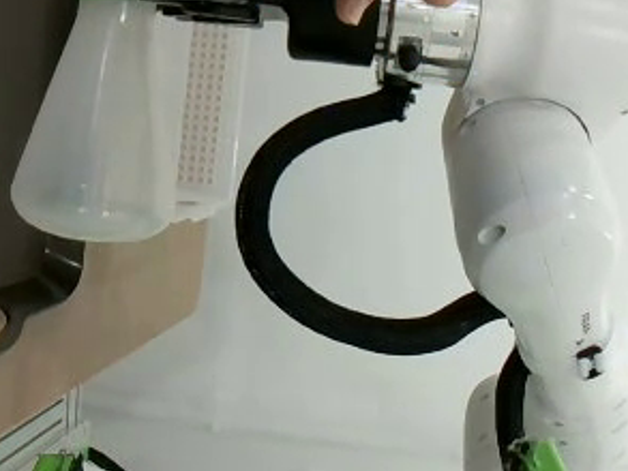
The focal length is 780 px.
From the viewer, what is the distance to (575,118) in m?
0.446

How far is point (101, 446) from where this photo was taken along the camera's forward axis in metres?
1.728

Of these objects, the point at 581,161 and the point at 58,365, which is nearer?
the point at 581,161

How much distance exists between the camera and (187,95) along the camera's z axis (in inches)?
33.00

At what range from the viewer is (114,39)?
1.363ft

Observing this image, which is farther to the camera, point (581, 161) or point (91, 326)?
point (91, 326)

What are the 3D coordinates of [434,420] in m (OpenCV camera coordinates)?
(0.270, 0.413, 1.689)

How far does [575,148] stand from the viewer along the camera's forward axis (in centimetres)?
43.4

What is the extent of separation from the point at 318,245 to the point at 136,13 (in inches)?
47.64

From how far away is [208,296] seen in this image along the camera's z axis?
1682mm

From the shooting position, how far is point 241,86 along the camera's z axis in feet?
2.818

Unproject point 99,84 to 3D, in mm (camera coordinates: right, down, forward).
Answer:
(-118, -84, 414)

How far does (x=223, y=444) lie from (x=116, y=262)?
1.076 metres

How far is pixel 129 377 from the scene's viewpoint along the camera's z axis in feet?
5.614

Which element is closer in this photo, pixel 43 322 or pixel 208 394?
pixel 43 322

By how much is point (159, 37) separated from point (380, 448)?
55.37 inches

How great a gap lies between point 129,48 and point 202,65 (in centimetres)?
42.8

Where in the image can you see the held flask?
[110,123]
